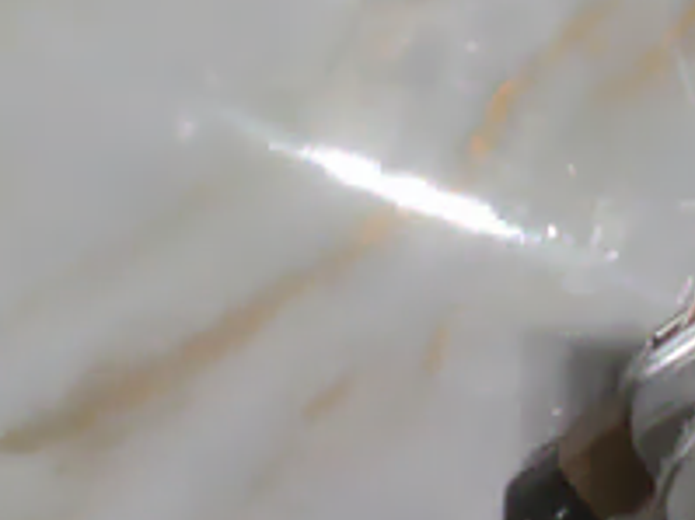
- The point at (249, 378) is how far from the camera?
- 320 millimetres
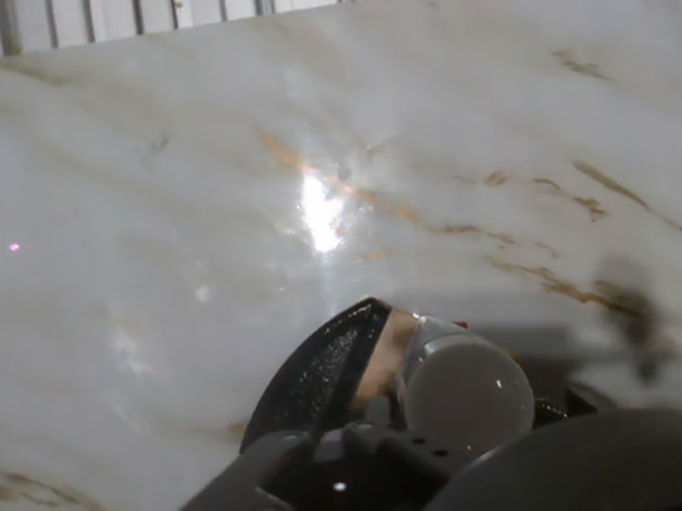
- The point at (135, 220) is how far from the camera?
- 349 millimetres
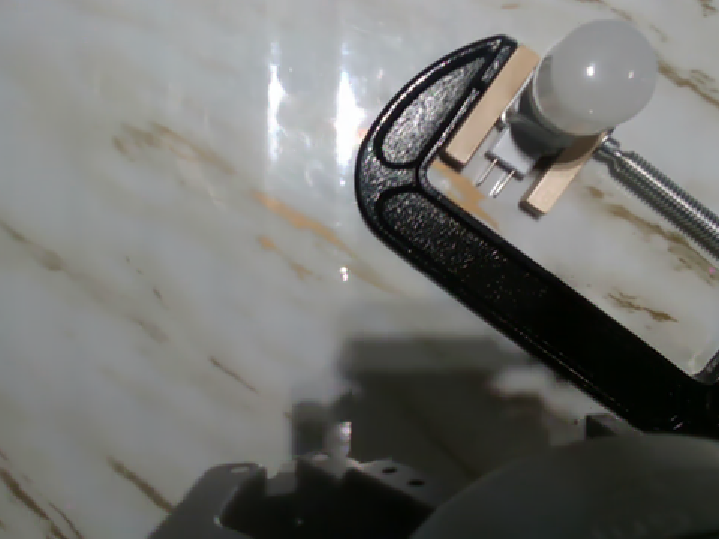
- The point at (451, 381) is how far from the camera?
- 431 millimetres
